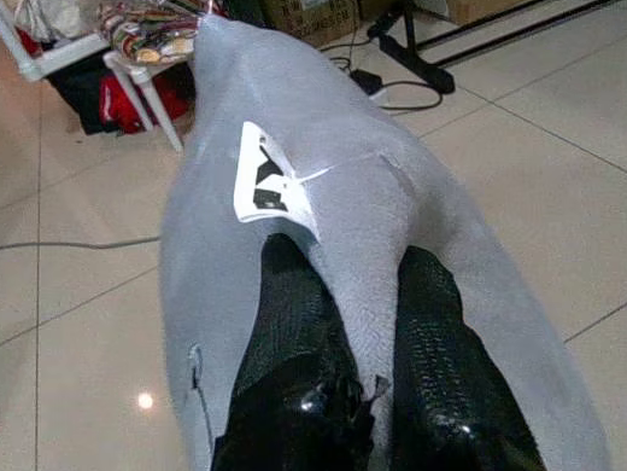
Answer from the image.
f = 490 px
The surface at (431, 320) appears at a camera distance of 6.4cm.
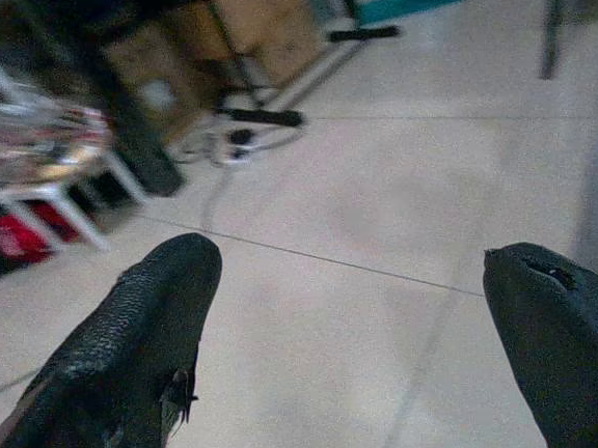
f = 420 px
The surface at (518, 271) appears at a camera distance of 8.3cm.
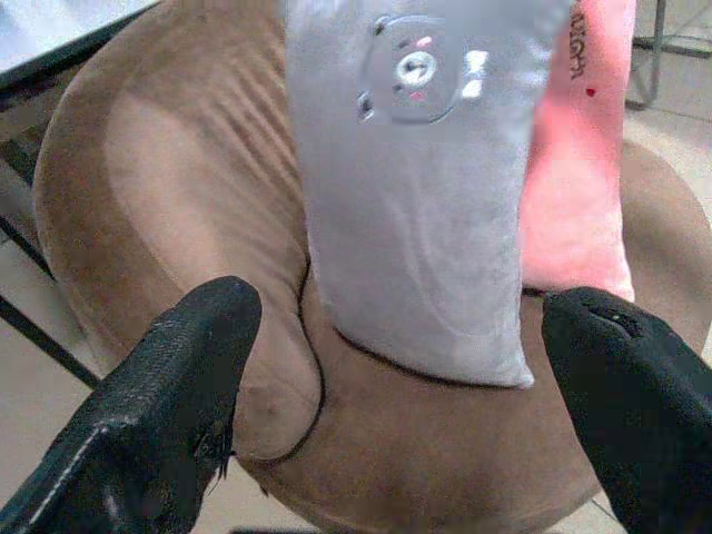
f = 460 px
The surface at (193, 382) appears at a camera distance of 6.7cm.
